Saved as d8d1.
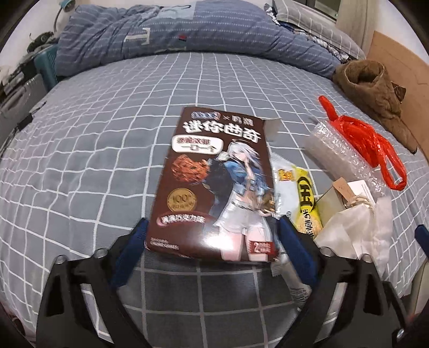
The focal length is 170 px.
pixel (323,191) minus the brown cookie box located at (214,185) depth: 5 centimetres
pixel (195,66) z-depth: 44 centimetres
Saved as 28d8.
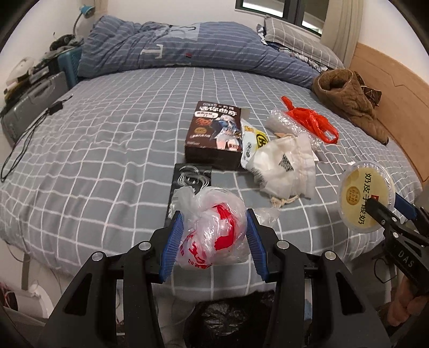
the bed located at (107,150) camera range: 27 centimetres
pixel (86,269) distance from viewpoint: 5 centimetres
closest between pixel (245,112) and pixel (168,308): pixel (168,308)
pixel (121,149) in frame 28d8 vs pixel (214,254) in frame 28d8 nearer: pixel (214,254) in frame 28d8
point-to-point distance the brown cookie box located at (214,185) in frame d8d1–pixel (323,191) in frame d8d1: 15 centimetres
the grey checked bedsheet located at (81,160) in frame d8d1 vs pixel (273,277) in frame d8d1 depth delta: 6 centimetres
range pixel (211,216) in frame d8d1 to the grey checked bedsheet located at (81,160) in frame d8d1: 20 centimetres
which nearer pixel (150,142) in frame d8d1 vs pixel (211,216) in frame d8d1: pixel (211,216) in frame d8d1
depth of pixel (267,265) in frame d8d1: 13 centimetres
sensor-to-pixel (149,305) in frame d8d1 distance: 9 centimetres
